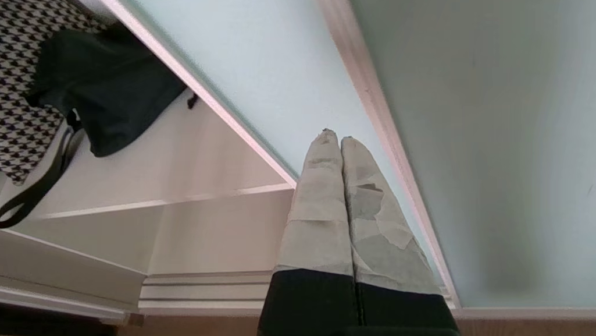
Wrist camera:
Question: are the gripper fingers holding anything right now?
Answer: No, nothing between them.

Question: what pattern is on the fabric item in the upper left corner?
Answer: It has a black and white houndstooth-style check.

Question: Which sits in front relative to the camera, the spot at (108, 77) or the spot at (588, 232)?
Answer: the spot at (588, 232)

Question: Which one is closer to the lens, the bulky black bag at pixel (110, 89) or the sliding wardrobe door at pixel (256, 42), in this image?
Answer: the sliding wardrobe door

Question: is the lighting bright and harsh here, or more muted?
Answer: It's fairly muted, with soft shadows and dim areas toward the edges.

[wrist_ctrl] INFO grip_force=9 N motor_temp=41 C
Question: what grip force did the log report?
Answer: The log reported a grip force of 9 N.

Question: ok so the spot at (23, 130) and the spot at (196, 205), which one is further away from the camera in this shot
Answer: the spot at (196, 205)

